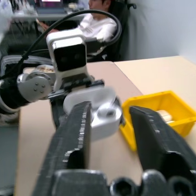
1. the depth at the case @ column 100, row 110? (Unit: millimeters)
In this image, the depth of the case @ column 100, row 110 is roughly 152 mm.
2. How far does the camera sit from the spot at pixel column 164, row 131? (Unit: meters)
The spot at pixel column 164, row 131 has a depth from the camera of 0.068 m.
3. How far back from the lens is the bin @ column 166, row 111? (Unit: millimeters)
The bin @ column 166, row 111 is at a depth of 452 mm.
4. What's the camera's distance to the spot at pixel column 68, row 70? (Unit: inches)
From the lens, the spot at pixel column 68, row 70 is about 8.3 in away.
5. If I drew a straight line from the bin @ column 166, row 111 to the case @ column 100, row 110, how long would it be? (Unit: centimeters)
Measured point to point, the bin @ column 166, row 111 and the case @ column 100, row 110 are 35.6 cm apart.
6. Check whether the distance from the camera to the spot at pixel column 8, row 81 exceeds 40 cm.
Nope.
